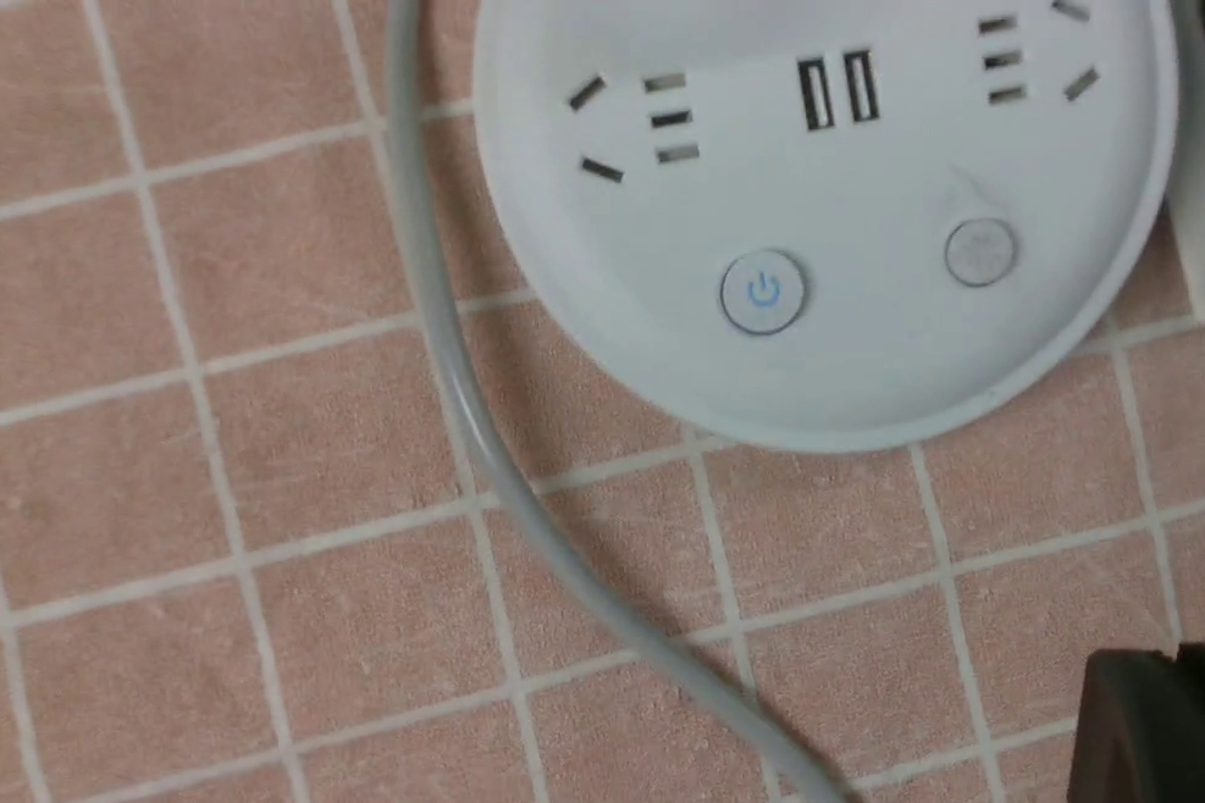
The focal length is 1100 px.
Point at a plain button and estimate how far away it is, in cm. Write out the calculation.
Location: (980, 253)
Edges: (945, 253), (1016, 253)
Size in the image = 1016 - 945 = 71 px
Actual size ≈ 1.5 cm
Depth = focal length × actual size / size in the image = 1100 × 1.5 / 71 = 23.2 cm
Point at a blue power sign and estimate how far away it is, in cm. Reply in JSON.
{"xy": [762, 293], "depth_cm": 21.9}
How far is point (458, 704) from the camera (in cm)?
24.3
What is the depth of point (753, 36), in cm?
21.9
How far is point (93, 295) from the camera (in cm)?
23.7
